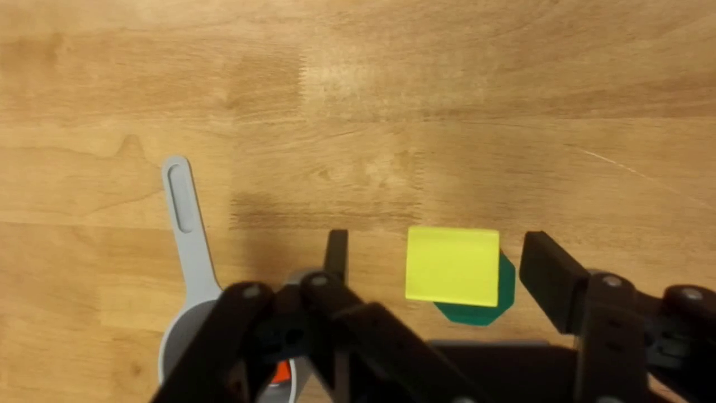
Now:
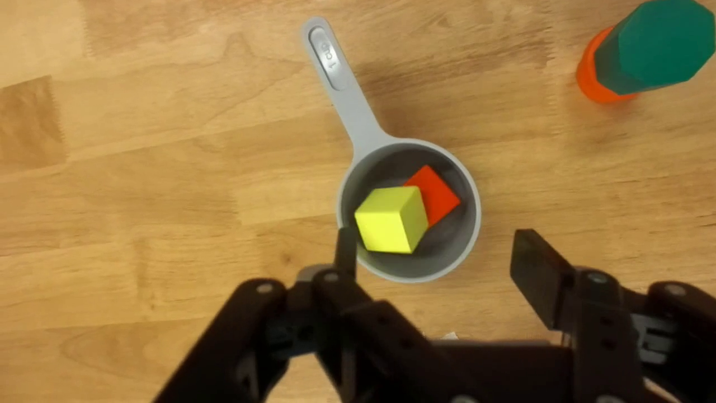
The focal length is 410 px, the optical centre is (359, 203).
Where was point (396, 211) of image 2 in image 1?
hidden
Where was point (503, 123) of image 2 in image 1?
[364, 285]
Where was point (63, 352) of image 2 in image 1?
out of view
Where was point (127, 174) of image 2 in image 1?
[2, 245]
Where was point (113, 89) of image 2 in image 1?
[9, 159]
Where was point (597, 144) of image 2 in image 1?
[449, 329]
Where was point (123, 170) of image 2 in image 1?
[0, 241]
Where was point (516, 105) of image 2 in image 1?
[378, 270]
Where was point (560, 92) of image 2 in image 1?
hidden
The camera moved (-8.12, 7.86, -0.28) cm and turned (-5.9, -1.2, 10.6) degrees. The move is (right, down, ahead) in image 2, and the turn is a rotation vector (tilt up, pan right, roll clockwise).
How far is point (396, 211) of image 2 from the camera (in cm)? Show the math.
Same point in image 1: hidden, so can't triangulate
Depth by eye ≈ 23.5 cm
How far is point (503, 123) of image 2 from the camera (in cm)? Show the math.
Same point in image 1: (364, 285)
Lens distortion: small
Without the rotation = (364, 285) rotated by (5.9, 1.2, -10.6) degrees = (383, 239)
Parallax in x = 383 − 503 = -120 px
Pixels from centre = 383 − 359 = 24 px
Depth = (focal length × move right − pixels from centre × move ahead) / parallax = (410 × (-8.12) − 24 × (-0.28)) / (-120) = (-3329.2 − (-6.72)) / (-120) = -3322.48 / (-120) = 27.7 cm
